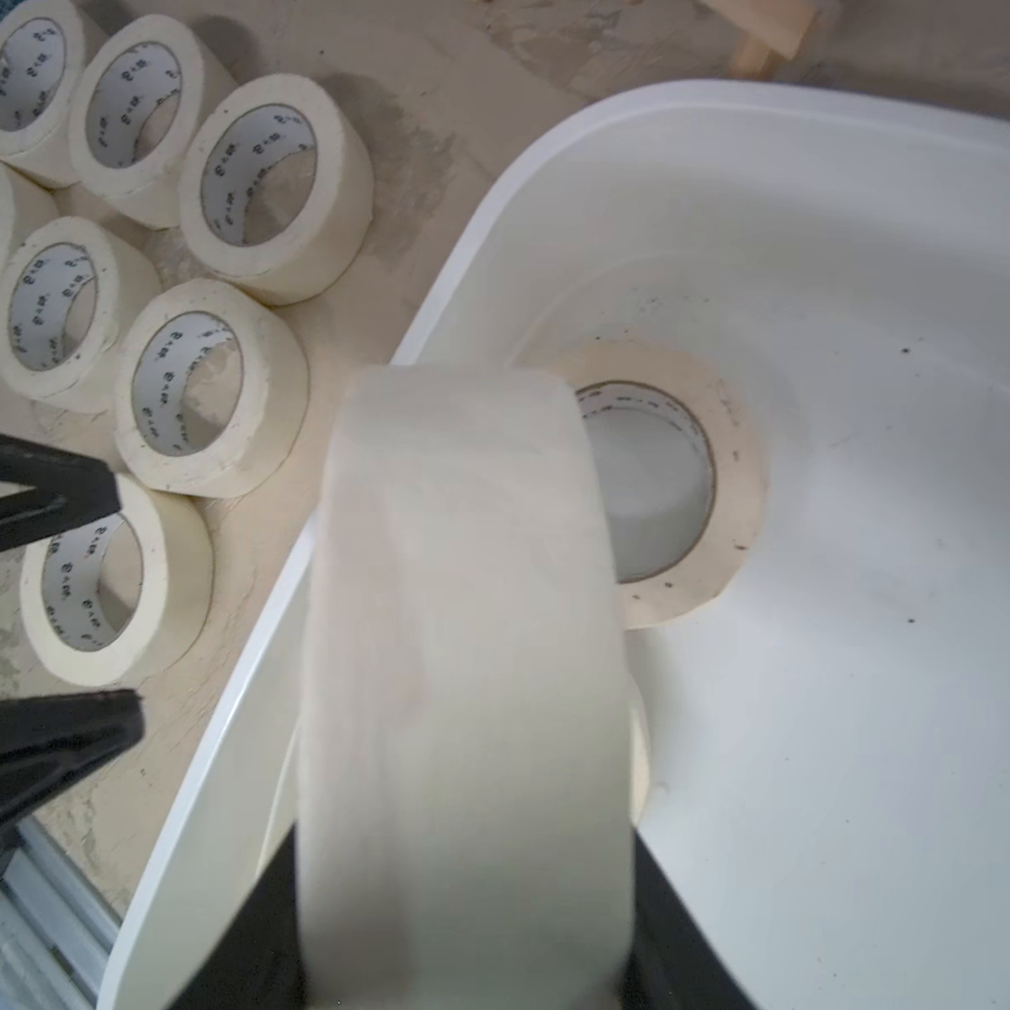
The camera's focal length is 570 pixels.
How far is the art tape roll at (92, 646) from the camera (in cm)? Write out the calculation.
Actual size ≈ 12.2 cm
Edges: (37, 655), (203, 522)
Size in pixels = √((203 − 37)² + (655 − 522)²) = 213 px
Depth = focal length × actual size ÷ size in pixels = 570 × 12.2 ÷ 213 = 32.6 cm
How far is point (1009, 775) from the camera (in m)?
0.22
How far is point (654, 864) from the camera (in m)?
0.07
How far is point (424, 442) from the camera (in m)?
0.08
